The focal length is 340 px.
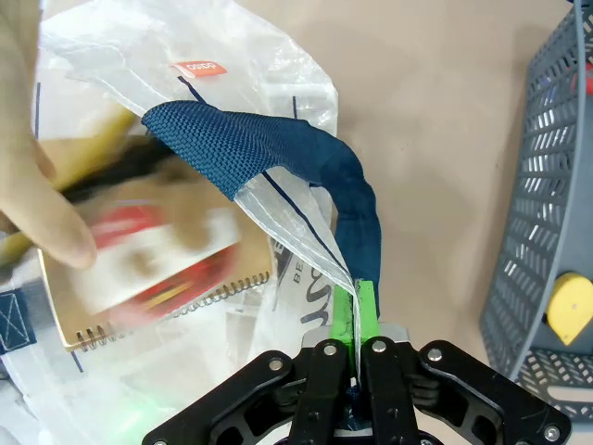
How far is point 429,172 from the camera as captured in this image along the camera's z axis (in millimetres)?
219

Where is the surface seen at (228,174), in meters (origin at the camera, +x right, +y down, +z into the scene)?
(-0.019, -0.018, 0.102)

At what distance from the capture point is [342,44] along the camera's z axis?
0.223 meters

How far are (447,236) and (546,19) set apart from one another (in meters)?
0.202

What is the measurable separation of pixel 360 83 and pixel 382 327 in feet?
0.589

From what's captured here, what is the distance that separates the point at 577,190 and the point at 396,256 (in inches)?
5.87

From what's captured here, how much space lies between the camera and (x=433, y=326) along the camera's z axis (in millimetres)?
232

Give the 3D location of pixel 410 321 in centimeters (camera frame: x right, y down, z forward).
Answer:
(8.9, 6.6, 23.7)

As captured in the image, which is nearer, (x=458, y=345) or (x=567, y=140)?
(x=567, y=140)

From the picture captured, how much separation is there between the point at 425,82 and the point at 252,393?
222mm

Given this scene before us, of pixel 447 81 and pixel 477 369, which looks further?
pixel 447 81

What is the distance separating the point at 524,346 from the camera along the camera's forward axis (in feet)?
0.441

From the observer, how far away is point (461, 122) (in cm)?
20.7

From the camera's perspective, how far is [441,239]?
222 mm

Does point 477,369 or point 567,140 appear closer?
point 477,369

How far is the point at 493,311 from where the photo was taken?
7.69 inches

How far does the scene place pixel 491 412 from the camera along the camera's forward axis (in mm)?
71

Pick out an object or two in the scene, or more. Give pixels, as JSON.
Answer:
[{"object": "navy strap", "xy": [279, 149]}, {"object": "tan spiral notebook", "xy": [140, 279]}]
